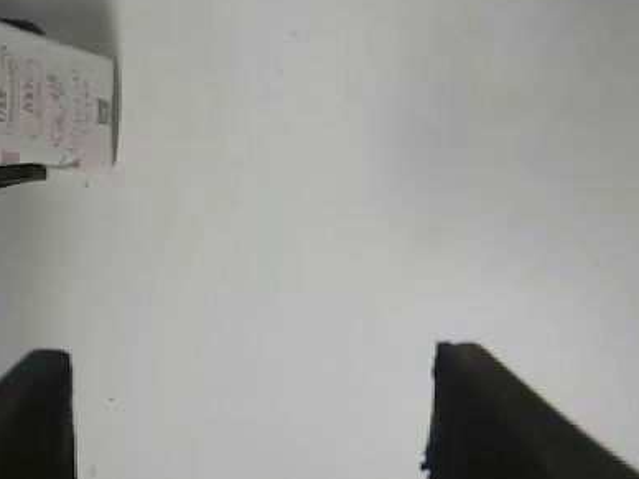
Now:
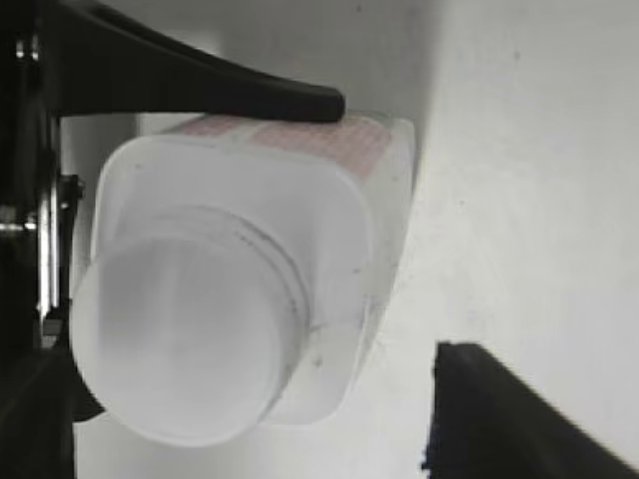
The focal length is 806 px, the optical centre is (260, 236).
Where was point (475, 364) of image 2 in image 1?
on the gripper
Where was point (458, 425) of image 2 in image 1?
on the gripper
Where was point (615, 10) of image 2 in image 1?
out of view
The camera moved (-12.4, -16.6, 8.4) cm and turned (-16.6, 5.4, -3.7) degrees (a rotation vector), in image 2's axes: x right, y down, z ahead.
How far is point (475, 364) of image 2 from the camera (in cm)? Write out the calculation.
Match in image 1: it moves with the camera, so can't triangulate
Estimated depth ≈ 10.8 cm
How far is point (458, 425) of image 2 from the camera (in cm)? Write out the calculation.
Match in image 1: it moves with the camera, so can't triangulate
Estimated depth ≈ 10.5 cm
